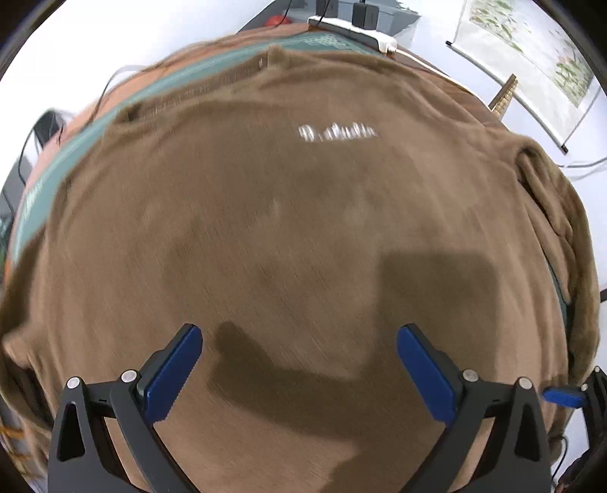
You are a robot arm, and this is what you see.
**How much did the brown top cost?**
Can't tell from the photo.

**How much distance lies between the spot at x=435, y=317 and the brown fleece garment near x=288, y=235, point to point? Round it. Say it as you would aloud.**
four inches

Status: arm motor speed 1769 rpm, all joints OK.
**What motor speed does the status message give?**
1769 rpm

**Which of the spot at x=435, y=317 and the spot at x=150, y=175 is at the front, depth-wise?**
the spot at x=435, y=317

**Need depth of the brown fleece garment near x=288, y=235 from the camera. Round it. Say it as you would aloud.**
six inches

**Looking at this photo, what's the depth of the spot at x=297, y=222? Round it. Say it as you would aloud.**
six inches

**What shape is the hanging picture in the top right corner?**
The part in view looks rectangular.

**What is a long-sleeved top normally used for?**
It is worn on the upper body to keep a person warm.

